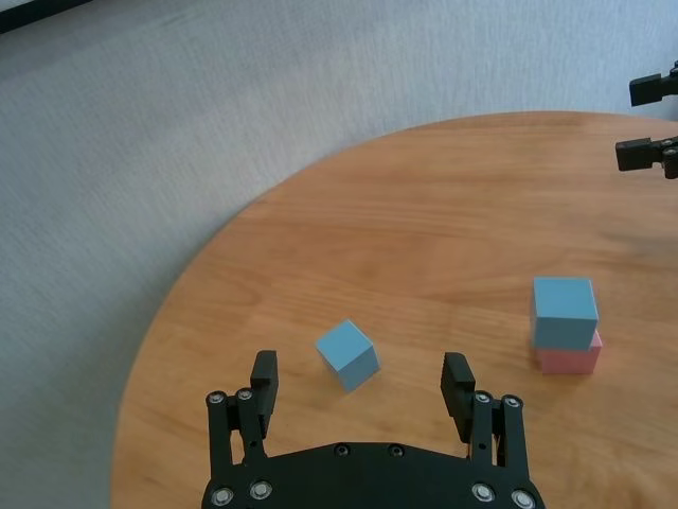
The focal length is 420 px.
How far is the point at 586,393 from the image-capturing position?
0.814 feet

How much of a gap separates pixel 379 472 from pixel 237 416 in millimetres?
58

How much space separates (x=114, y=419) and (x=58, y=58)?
1.361 feet

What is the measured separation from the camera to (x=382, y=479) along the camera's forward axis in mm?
103

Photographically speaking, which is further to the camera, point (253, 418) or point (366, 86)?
point (366, 86)

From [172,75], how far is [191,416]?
1.020 ft

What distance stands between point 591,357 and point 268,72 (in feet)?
1.322

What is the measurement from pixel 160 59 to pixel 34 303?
10.63 inches

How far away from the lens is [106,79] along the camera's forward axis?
1.206 feet

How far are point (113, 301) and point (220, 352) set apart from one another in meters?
0.192

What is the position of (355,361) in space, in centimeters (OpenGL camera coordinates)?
(1.4, -6.7, -27.4)

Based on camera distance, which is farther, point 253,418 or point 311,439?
point 311,439

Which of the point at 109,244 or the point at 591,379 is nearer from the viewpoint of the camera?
the point at 591,379

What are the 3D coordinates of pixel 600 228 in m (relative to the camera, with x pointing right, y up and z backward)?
(0.218, 0.025, -0.338)

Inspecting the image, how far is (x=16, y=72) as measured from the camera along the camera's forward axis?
331mm

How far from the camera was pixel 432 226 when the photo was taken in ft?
1.287

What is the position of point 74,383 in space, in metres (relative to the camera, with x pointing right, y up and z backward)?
(-0.297, -0.143, -0.472)

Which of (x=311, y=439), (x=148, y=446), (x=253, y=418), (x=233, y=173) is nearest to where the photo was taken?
(x=253, y=418)

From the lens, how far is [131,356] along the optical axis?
0.501m

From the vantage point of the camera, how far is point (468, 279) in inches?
13.20

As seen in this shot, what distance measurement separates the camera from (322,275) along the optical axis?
1.252 feet

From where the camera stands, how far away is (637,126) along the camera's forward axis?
42.1 cm

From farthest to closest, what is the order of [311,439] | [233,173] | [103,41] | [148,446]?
[233,173], [103,41], [148,446], [311,439]
